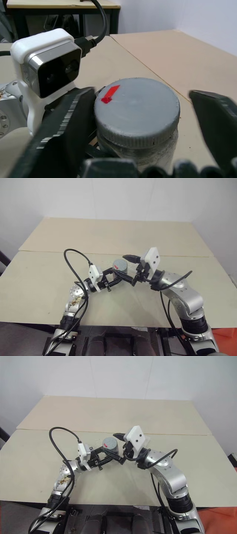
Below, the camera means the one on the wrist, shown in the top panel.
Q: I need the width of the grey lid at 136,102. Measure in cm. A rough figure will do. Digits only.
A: 4
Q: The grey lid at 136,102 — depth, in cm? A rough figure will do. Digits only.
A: 9
